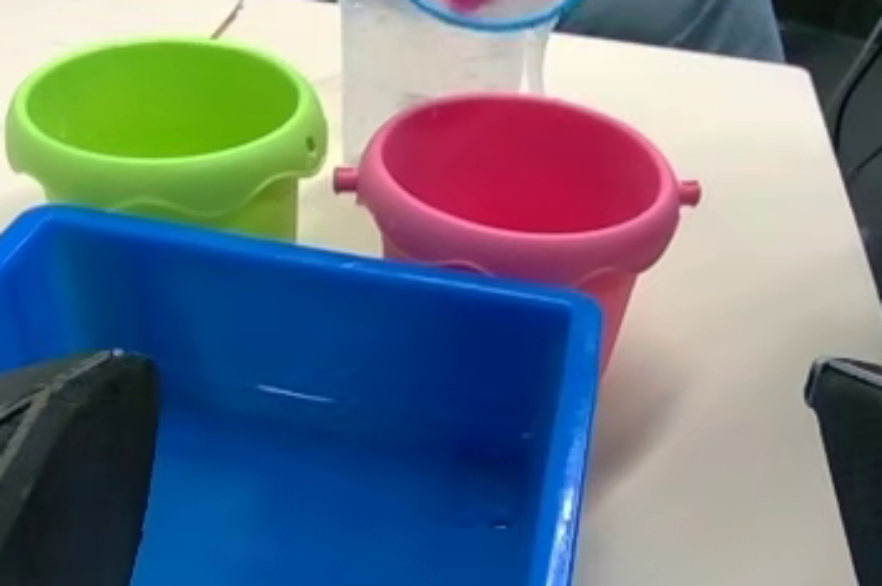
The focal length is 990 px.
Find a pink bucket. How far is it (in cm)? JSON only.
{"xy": [534, 189], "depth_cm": 40.7}
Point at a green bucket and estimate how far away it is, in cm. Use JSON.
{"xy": [174, 131], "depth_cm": 42.8}
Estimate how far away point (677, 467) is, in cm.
37.0
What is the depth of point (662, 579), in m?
0.33
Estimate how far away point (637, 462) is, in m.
0.37
